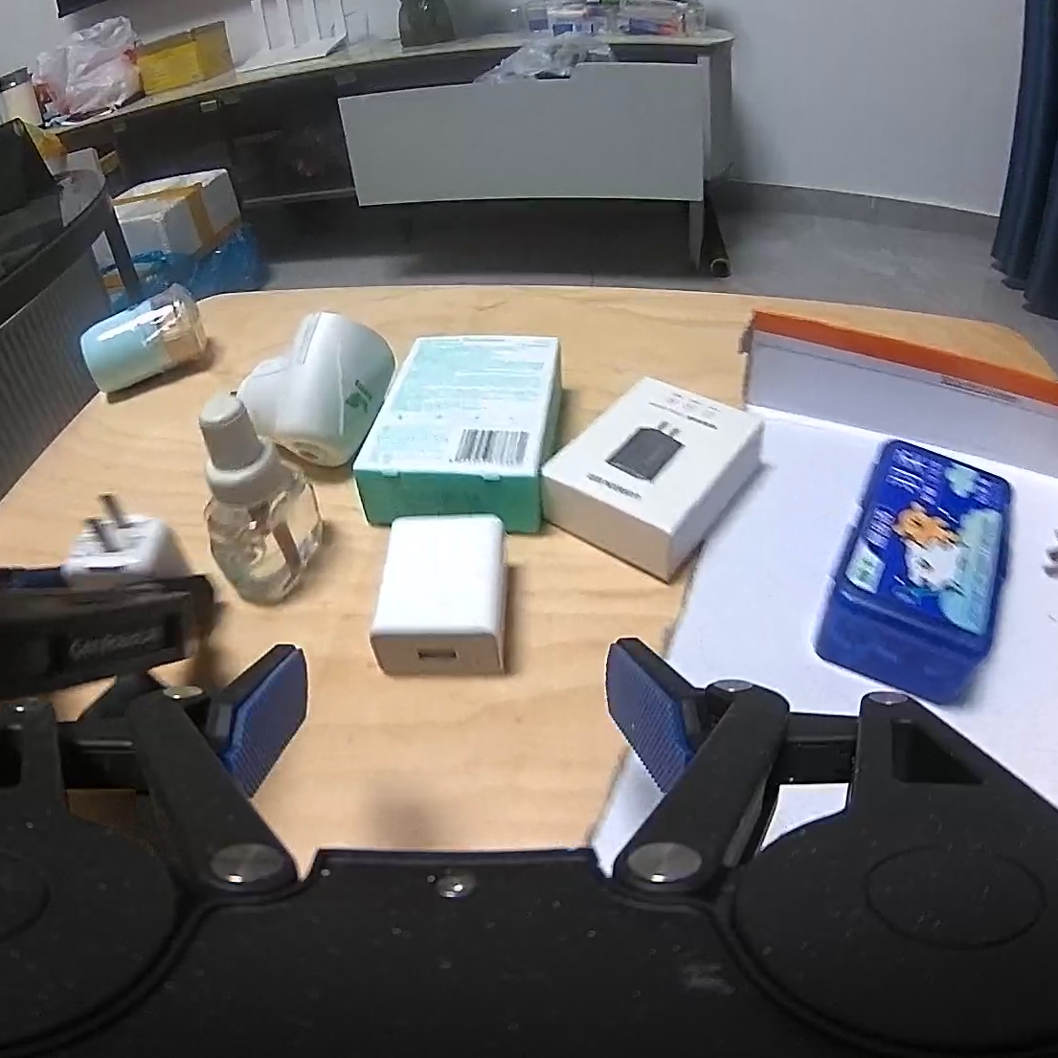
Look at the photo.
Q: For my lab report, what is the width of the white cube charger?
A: 41 mm
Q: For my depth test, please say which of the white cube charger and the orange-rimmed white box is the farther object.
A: The orange-rimmed white box
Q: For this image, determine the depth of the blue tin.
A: 188 mm
